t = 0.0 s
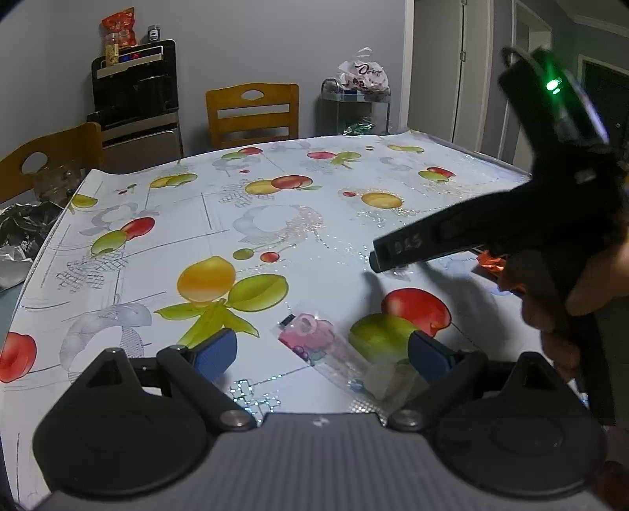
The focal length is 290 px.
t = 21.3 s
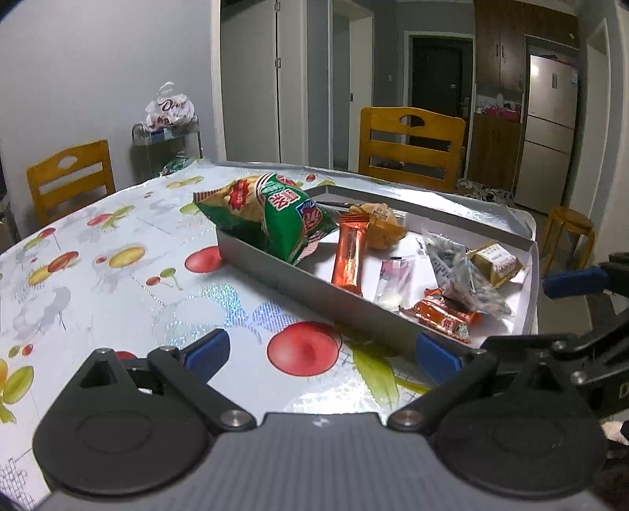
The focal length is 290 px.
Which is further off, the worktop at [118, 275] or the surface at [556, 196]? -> the surface at [556, 196]
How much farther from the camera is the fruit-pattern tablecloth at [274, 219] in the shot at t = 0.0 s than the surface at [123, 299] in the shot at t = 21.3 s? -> 7.4 centimetres
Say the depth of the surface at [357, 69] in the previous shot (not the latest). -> 116.4 centimetres
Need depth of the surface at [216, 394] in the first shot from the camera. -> 7.2 centimetres
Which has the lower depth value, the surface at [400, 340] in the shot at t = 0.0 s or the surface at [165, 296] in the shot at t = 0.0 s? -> the surface at [400, 340] in the shot at t = 0.0 s
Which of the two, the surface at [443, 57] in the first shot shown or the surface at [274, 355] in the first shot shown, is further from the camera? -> the surface at [443, 57] in the first shot shown
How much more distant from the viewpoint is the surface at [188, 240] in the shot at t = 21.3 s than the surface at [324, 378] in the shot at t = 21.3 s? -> 17.3 centimetres
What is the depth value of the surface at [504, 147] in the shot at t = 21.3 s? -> 262.4 centimetres
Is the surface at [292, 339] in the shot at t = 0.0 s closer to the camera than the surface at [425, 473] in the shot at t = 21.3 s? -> nope
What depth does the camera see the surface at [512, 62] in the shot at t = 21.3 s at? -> 212.3 centimetres
